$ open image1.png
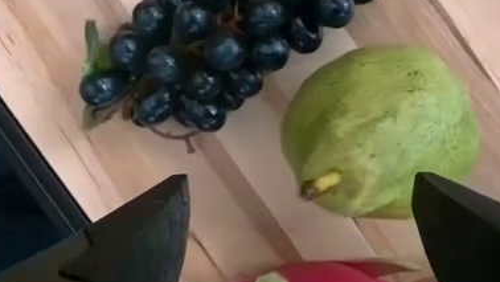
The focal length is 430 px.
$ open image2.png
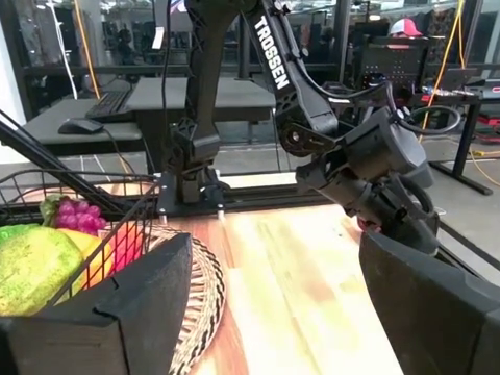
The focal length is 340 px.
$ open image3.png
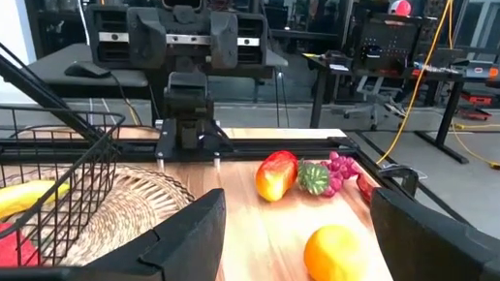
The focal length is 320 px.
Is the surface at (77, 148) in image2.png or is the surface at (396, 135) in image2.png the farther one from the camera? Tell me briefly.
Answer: It would be the surface at (77, 148) in image2.png.
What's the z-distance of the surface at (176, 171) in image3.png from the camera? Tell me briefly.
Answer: I'd say 0.594 m.
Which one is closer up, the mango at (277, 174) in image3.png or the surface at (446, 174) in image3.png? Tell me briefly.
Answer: The mango at (277, 174) in image3.png is closer.
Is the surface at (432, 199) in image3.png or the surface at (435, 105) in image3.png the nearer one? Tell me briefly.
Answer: That's the surface at (432, 199) in image3.png.
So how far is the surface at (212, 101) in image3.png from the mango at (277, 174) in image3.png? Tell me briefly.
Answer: It comes to 0.198 m.
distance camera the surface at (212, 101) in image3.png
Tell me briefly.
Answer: Approximately 0.608 m.
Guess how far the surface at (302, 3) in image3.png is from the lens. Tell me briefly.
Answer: Maybe 3.532 m.
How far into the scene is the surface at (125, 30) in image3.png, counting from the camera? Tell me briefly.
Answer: 0.361 m or so.
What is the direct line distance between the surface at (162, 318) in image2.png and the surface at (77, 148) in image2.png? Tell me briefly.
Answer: Around 0.943 m.
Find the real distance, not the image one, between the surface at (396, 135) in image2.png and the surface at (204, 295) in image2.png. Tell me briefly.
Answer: Straight line: 0.303 m.
